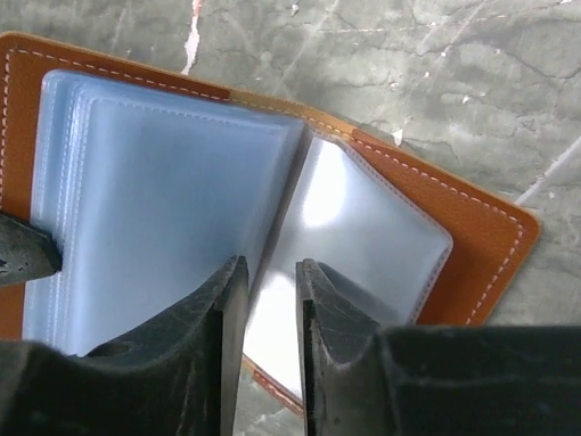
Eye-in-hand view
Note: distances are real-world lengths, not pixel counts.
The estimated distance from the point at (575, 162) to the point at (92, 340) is 14.7 cm.
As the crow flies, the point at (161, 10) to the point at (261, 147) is 8.1 cm.
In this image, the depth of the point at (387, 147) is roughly 12.9 cm.
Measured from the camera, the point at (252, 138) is 12.4 cm away.
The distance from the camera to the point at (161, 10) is 16.6 cm.
